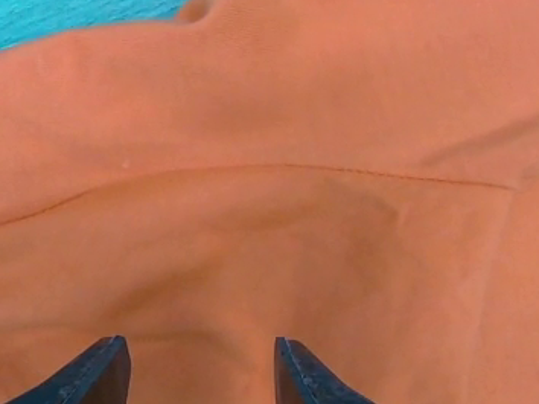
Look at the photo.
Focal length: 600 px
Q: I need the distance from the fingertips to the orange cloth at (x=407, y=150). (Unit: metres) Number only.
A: 0.092
